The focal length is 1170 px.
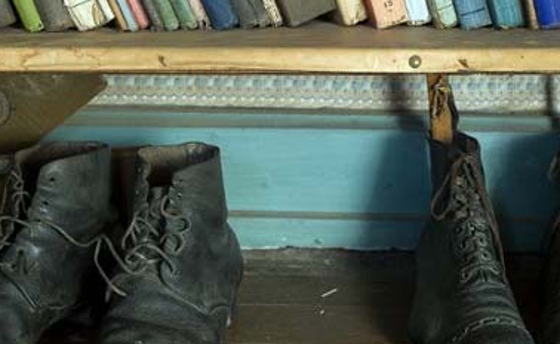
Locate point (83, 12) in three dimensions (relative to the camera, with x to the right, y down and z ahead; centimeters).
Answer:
(-22, -18, 132)

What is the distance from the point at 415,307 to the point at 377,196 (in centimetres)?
28

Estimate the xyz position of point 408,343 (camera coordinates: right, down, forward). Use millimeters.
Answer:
(157, 209, 1429)

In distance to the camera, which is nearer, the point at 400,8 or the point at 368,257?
the point at 400,8

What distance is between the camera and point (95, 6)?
1.33m

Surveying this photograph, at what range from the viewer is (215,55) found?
1.22 metres

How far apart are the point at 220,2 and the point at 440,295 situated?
439 millimetres

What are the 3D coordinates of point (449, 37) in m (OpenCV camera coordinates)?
(0.18, -0.15, 1.26)

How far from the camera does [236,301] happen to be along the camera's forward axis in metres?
1.60

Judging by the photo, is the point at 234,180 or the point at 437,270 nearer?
the point at 437,270

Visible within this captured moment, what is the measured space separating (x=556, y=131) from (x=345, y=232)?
341 millimetres

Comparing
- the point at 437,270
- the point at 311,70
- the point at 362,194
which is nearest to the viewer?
the point at 311,70

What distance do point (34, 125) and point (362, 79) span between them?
46 centimetres

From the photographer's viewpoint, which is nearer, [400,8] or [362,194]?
[400,8]

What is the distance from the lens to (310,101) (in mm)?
1678

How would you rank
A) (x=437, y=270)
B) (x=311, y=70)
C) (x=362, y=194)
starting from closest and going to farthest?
(x=311, y=70), (x=437, y=270), (x=362, y=194)

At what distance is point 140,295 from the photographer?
1.36 m

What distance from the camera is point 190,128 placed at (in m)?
1.70

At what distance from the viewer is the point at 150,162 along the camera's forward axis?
148 centimetres

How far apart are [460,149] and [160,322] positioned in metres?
0.44

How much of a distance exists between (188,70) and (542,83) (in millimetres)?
616

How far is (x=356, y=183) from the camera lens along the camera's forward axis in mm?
1702

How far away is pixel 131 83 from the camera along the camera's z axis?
1691 millimetres
